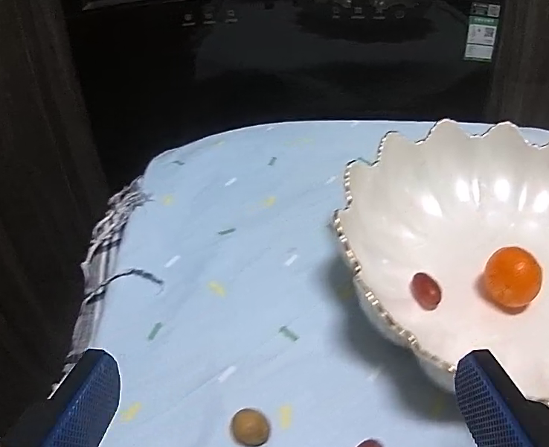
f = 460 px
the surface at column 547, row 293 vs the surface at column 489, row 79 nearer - the surface at column 547, row 293
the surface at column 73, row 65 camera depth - 56.7 centimetres
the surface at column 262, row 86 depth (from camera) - 59.9 centimetres
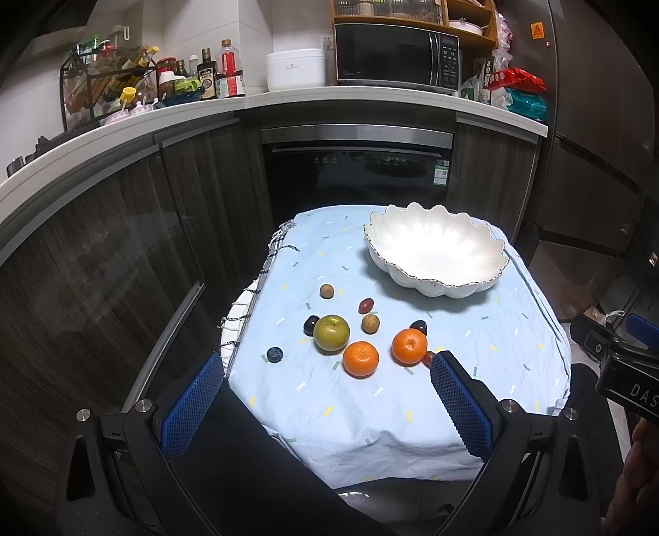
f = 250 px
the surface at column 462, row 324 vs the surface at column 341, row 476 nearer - the surface at column 341, row 476
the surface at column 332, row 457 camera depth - 23.4 centimetres
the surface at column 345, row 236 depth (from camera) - 55.8 centimetres
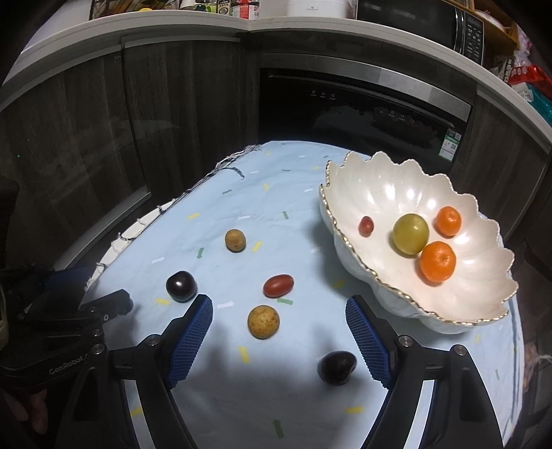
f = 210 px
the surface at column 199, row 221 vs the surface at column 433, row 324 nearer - the surface at column 433, row 324
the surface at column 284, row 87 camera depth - 48.9 centimetres
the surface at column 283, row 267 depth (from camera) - 21.4 centimetres
